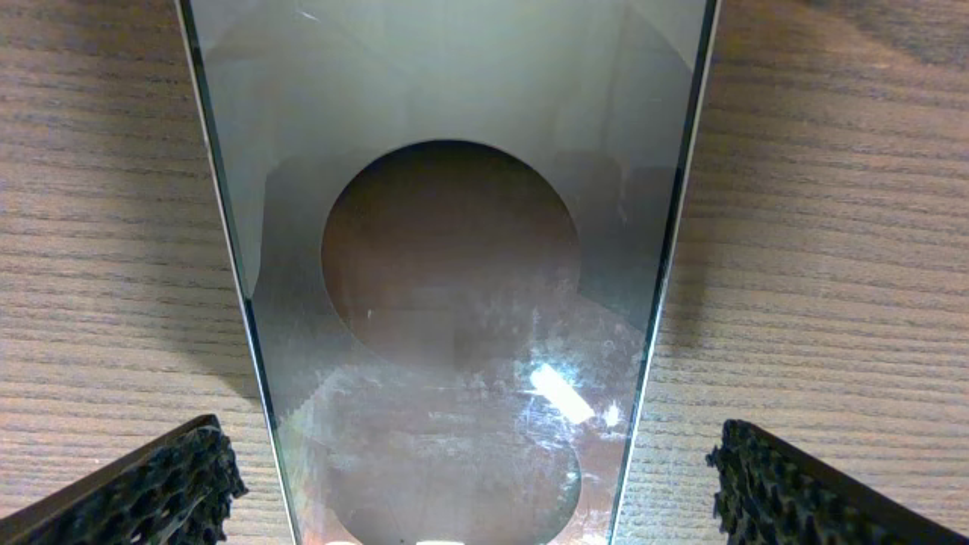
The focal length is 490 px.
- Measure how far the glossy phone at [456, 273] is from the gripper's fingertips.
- Roughly 34 mm.
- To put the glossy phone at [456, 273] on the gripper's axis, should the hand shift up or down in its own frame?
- Up.
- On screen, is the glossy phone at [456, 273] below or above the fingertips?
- Above.
